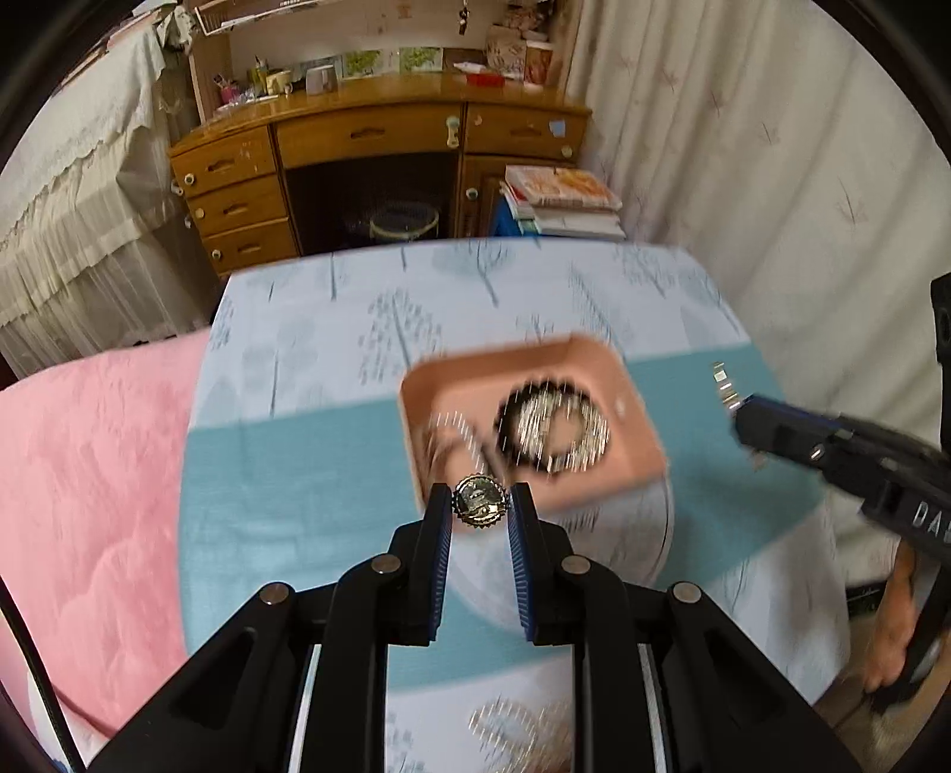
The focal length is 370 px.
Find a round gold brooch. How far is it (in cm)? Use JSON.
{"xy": [479, 505], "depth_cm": 13.0}
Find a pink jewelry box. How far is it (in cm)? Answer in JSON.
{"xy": [645, 437], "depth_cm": 26.1}
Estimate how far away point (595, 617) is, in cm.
6.3
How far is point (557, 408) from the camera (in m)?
0.298
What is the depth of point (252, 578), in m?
0.218
